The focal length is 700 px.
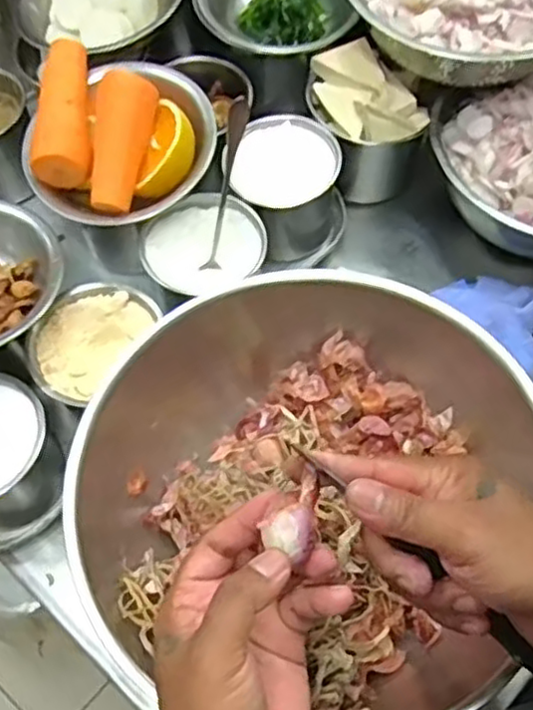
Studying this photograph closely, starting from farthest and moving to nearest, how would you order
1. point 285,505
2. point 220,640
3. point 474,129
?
point 474,129, point 285,505, point 220,640

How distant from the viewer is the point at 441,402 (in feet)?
1.72

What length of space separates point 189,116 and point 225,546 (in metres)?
0.37

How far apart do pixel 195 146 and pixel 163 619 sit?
1.222 feet

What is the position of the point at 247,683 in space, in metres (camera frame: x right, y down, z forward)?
(-0.008, 0.140, 0.286)

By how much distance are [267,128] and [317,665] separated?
1.421 feet

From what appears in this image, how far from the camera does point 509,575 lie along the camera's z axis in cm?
28.9

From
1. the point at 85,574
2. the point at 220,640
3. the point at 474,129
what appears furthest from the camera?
the point at 474,129

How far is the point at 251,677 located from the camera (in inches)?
11.34

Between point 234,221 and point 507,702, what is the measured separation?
41.6cm

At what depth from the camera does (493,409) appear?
1.580 ft

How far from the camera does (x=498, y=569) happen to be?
29.1 cm

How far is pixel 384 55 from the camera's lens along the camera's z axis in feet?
2.08

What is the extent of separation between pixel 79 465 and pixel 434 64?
42.7 centimetres

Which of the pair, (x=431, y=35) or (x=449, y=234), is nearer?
(x=431, y=35)

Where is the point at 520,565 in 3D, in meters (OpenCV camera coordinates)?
(0.109, 0.090, 0.290)

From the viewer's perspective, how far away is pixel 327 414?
529 millimetres

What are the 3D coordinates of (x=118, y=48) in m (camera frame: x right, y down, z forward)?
(-0.128, -0.263, 0.627)

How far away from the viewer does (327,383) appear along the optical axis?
537 millimetres

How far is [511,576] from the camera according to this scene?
11.38 inches

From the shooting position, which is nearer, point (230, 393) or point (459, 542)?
point (459, 542)

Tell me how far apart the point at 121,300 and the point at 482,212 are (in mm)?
305
